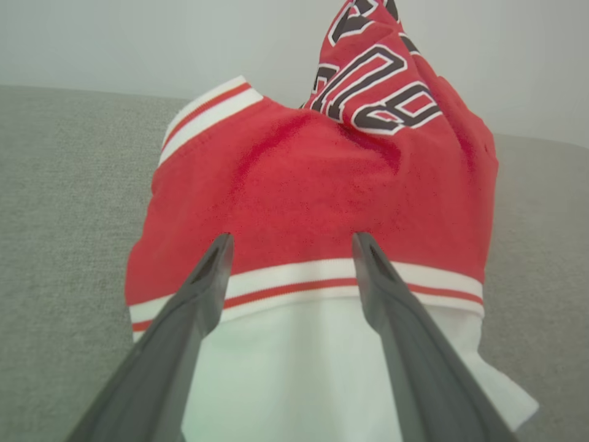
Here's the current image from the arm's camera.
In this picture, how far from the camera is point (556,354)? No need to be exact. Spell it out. one hundred sixty-four millimetres
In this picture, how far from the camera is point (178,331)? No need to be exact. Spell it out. sixty-eight millimetres
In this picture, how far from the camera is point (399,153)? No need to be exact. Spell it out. one hundred forty millimetres
